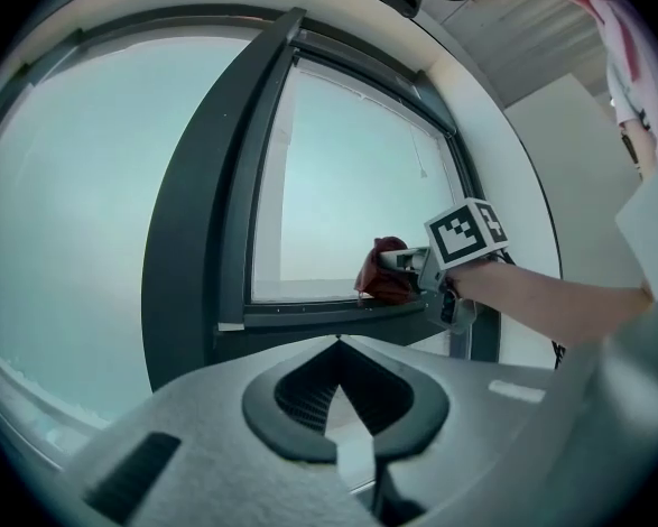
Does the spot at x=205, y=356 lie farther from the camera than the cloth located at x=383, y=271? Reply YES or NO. NO
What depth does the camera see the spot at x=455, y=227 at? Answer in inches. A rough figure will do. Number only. 6
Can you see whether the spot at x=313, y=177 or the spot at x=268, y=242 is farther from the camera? spot at x=313, y=177
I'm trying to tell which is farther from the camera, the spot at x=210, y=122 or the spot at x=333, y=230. spot at x=333, y=230
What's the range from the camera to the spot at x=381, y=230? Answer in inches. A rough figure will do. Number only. 16
